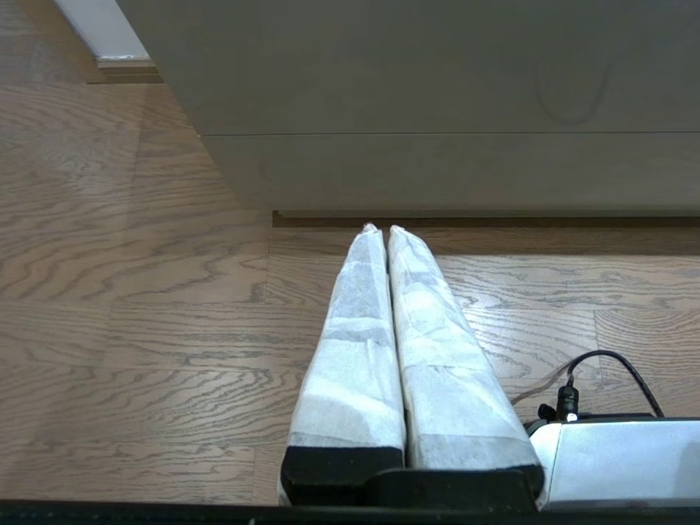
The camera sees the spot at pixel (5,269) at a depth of 92.4 centimeters.
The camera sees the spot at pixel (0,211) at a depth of 96.1 centimeters.
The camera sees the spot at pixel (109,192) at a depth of 96.7 centimeters.
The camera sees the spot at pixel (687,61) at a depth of 47.6 centimeters.
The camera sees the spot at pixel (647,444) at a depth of 57.1 centimeters.
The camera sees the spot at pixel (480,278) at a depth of 89.3 centimeters.
